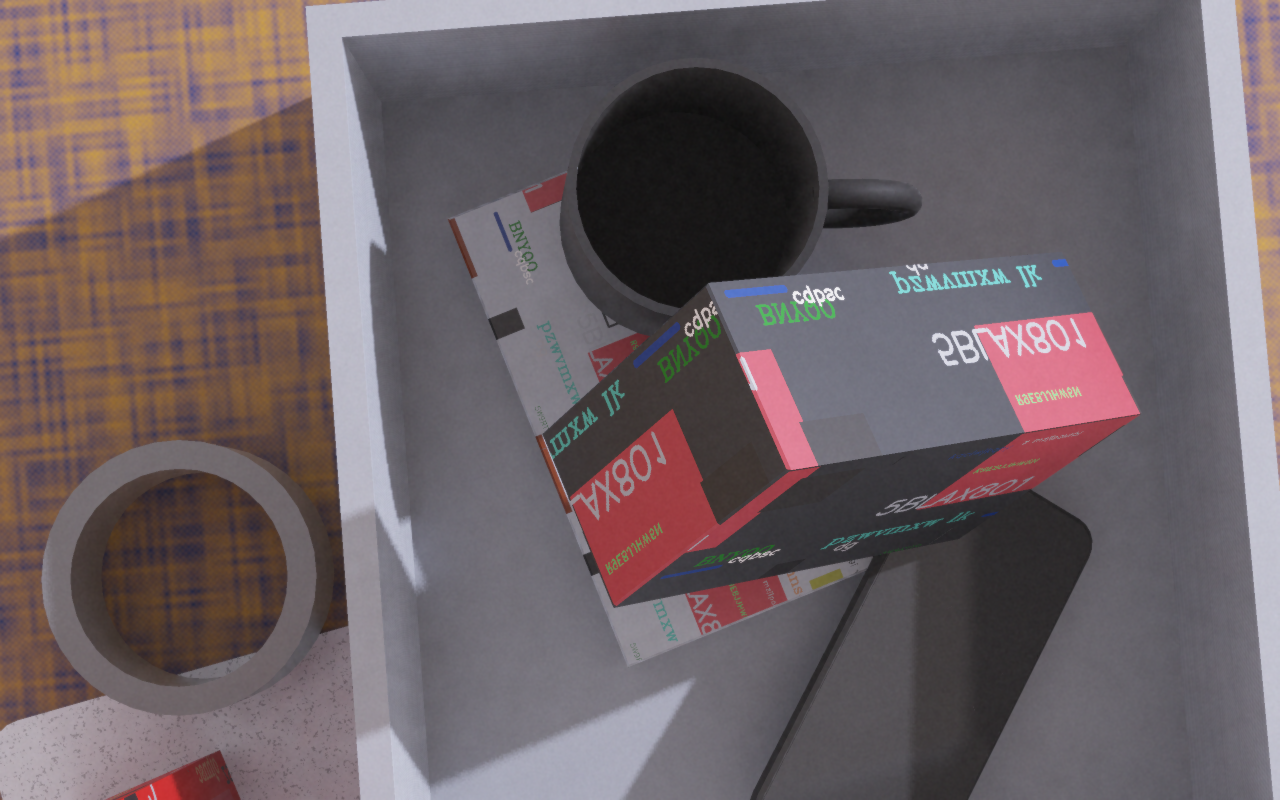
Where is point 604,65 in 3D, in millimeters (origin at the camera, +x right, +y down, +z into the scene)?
(-13, -119, 856)

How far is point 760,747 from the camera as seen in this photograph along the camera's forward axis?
2.884 ft

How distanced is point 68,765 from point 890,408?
1.183ft

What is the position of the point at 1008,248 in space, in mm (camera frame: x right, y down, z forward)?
(137, -56, 889)

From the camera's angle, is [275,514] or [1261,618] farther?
[275,514]

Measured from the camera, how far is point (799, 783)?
32.61 inches

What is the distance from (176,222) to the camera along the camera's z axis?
0.895 metres

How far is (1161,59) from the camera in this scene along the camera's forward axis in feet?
2.749

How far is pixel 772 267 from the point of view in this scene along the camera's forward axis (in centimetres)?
84.7

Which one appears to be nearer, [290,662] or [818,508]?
[818,508]

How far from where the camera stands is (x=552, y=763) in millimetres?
879

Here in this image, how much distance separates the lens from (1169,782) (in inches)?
34.57

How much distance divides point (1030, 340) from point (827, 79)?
179 mm

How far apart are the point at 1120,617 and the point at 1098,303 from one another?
0.381 ft

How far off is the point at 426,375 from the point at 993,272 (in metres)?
0.231

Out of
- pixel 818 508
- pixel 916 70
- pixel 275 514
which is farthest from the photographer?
pixel 916 70

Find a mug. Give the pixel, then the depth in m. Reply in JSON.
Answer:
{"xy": [702, 190], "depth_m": 0.847}

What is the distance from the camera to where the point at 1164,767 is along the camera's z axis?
87.8cm
